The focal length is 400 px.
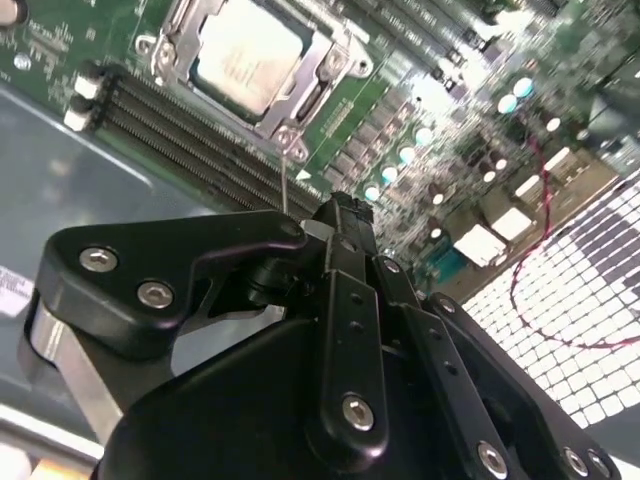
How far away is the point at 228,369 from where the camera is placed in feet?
0.220

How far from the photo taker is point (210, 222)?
9.5cm

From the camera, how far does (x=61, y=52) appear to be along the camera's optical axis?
20.3cm

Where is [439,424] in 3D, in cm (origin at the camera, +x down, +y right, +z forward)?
(3.3, 2.2, 7.0)

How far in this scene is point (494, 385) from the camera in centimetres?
9.7

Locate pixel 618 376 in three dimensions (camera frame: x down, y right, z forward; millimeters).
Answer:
(46, 100, 131)

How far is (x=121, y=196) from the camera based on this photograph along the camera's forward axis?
0.212 meters

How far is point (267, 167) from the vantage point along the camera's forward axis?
0.226 meters

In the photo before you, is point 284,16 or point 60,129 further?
point 60,129

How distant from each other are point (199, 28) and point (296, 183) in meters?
0.091

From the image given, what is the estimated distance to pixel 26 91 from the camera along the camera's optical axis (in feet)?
0.709

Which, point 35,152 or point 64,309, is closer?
point 64,309

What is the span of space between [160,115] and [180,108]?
0.013 meters

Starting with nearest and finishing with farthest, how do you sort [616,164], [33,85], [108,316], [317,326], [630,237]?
[108,316] < [317,326] < [630,237] < [616,164] < [33,85]

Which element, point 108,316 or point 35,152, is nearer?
point 108,316

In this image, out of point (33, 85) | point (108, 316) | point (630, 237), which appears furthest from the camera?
point (33, 85)

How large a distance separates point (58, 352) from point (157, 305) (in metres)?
0.021

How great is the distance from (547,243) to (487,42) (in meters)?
0.097

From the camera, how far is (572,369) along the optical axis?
14.5 centimetres

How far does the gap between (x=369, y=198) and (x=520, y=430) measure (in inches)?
5.92

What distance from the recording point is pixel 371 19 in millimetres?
180

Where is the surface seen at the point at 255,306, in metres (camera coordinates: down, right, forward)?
(0.018, -0.017, 0.107)

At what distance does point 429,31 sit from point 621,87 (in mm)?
93
